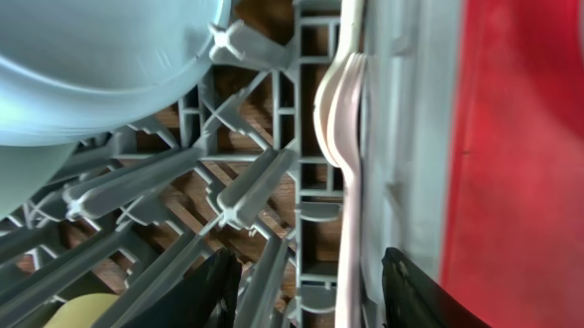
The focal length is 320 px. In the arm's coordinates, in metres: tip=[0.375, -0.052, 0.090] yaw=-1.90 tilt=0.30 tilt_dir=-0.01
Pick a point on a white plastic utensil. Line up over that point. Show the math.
White plastic utensil: at (343, 146)
Where the gripper would land: (325, 185)
Error right in the image ≈ 0.010 m
Error up in the image ≈ 0.024 m
Image right, in the arm's axes = (cos(yaw), sin(yaw)) = (cos(-1.90), sin(-1.90)) = (-0.323, -0.946)
Image up, in the arm's axes = (-sin(yaw), cos(yaw)) = (0.946, -0.323)
Move = error right × image right + error up × image up = 0.010 × (-0.323, -0.946) + 0.024 × (0.946, -0.323) = (0.019, -0.017) m
Target = tip + move = (0.375, -0.052) + (0.019, -0.017) = (0.394, -0.069) m
Distance to move = √(0.019² + (-0.017)²) = 0.025 m
Lined up to begin with (within 0.02 m)? 0.025 ≥ 0.02, so no
